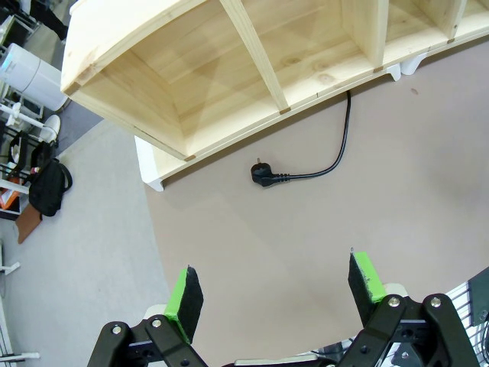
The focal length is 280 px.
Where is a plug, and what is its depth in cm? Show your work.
Position in the image: (262, 175)
Opposite edges: (251, 167), (279, 182)
Apparent size = sqrt((279 - 251)^2 + (182 - 167)^2) = 32 px
Actual size ≈ 5.5 cm
Distance from the camera = focal length * actual size / apparent size = 280 * 5.5 / 32 = 48.1 cm
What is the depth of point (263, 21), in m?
0.46
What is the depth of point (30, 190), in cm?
189.1
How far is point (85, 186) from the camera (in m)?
1.84
